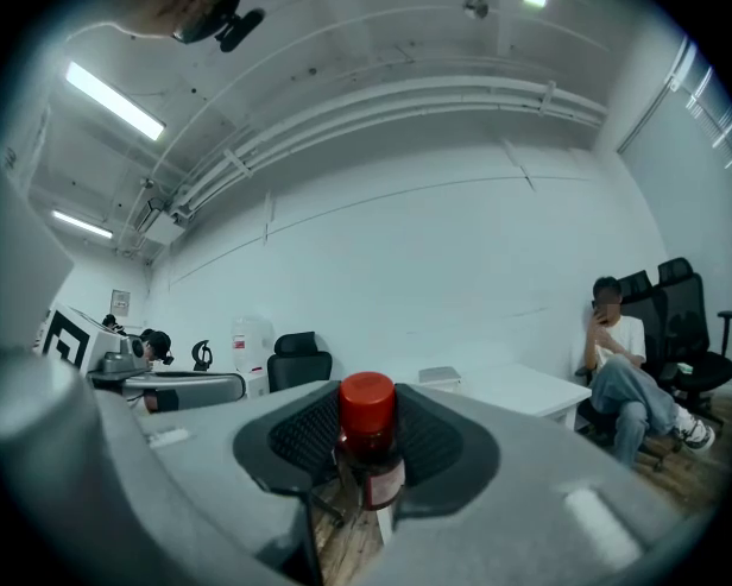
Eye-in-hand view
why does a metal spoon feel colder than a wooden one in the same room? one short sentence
metal conducts heat away from your hand faster than wood does.

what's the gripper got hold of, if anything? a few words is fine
a small bottle with a red cap

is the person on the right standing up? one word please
no

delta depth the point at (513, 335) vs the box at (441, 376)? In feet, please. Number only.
0.5

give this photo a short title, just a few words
robot gripper at work in a white office

